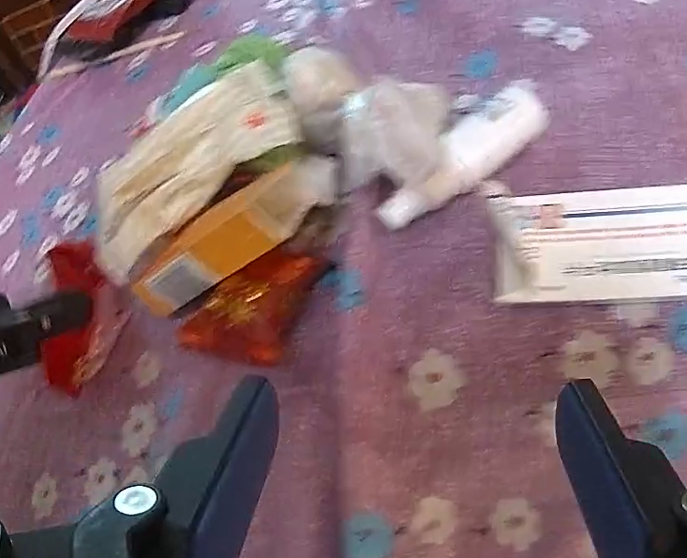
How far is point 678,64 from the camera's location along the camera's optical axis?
0.28 meters

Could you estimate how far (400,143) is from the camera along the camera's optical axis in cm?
23.9

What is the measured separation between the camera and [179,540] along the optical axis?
7.3 cm

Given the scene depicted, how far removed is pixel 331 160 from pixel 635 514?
26.4 cm

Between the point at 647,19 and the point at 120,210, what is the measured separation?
1.128 feet

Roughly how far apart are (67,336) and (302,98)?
179mm

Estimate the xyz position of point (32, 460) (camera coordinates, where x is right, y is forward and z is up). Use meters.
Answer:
(-0.183, 0.288, -0.107)

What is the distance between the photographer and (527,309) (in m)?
0.24

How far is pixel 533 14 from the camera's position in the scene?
1.164ft

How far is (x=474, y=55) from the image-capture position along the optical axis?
349 mm

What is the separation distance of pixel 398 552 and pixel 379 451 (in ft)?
0.13

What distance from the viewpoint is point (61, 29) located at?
0.60 meters

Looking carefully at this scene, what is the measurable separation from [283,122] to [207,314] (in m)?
0.10

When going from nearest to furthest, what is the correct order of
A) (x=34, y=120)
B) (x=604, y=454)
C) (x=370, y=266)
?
(x=604, y=454) < (x=370, y=266) < (x=34, y=120)

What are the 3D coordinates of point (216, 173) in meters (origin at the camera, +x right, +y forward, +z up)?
(-0.063, 0.275, 0.050)

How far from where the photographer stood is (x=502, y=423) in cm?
21.5

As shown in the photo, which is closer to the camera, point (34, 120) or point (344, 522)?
point (344, 522)

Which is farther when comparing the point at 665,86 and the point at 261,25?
the point at 261,25

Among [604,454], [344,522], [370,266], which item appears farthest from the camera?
[370,266]

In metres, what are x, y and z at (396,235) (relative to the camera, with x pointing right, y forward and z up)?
(0.026, 0.283, 0.021)

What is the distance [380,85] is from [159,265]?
13.3 centimetres

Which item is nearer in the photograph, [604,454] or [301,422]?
[604,454]

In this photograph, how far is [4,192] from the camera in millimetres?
472
